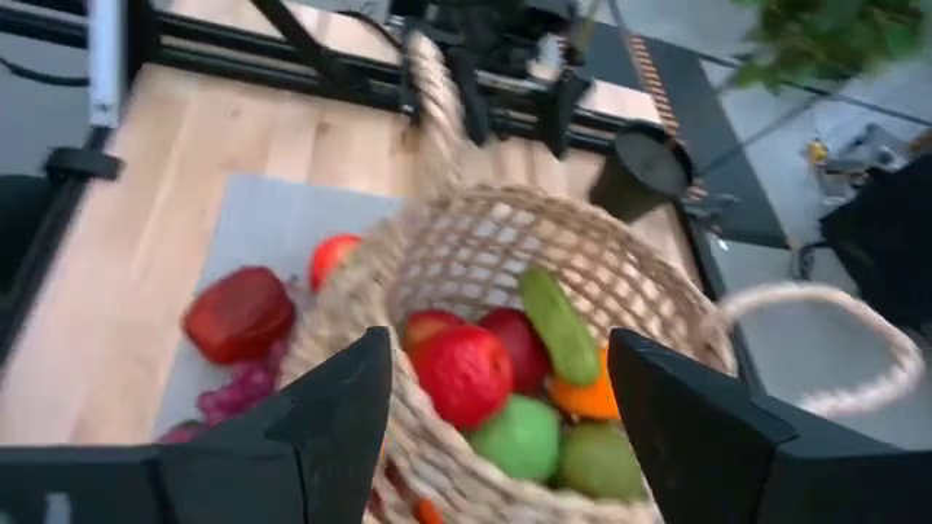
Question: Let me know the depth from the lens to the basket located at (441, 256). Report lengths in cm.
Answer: 43.4 cm.

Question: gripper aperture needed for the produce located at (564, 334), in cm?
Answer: 3.6 cm.

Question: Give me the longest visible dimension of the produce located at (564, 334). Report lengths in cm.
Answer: 11.6 cm.

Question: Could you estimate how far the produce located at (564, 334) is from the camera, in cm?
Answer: 39.4 cm.

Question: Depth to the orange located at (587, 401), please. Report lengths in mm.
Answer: 398 mm.

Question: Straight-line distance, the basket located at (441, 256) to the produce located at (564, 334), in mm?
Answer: 129 mm.

